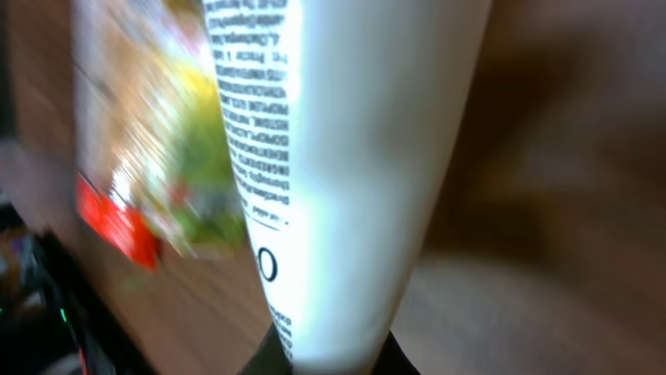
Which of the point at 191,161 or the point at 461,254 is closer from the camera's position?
the point at 461,254

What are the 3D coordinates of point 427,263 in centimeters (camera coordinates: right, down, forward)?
(4.4, 3.5, 15.2)

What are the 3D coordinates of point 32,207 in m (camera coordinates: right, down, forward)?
(-0.440, 0.032, 0.495)

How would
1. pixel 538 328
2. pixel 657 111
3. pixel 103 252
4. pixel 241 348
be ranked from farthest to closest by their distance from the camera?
pixel 103 252, pixel 241 348, pixel 538 328, pixel 657 111

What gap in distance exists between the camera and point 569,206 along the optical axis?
11.6 centimetres

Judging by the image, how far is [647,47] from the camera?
9.7cm

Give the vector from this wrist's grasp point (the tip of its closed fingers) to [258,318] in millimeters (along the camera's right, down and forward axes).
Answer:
(-50, 57, 140)

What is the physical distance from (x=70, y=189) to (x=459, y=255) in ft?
1.431

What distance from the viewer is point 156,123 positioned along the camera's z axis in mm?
160

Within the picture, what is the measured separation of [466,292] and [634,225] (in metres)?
0.063

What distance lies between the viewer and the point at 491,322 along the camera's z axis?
5.55 inches

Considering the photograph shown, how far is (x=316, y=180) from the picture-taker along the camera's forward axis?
0.053 meters

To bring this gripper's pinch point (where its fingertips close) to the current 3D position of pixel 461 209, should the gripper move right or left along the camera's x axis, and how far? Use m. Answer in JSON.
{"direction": "right", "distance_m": 0.054}

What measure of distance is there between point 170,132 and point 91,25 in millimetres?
115

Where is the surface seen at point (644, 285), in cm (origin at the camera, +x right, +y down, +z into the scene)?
(10.3, 3.3, 10.9)

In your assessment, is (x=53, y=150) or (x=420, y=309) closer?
(x=420, y=309)

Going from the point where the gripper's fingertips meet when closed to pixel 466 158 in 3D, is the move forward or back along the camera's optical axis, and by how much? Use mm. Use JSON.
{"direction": "forward", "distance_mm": 37}

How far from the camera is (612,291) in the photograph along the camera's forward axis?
0.375 ft

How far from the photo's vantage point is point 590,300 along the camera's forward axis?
11.9cm

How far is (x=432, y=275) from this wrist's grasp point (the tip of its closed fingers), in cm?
7.3

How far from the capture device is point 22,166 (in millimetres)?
479

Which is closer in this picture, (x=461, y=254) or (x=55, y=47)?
(x=461, y=254)

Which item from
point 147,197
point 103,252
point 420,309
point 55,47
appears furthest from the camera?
point 103,252

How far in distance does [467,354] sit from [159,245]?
0.839 feet

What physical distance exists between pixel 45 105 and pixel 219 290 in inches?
12.36

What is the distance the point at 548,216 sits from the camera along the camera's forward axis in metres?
0.120
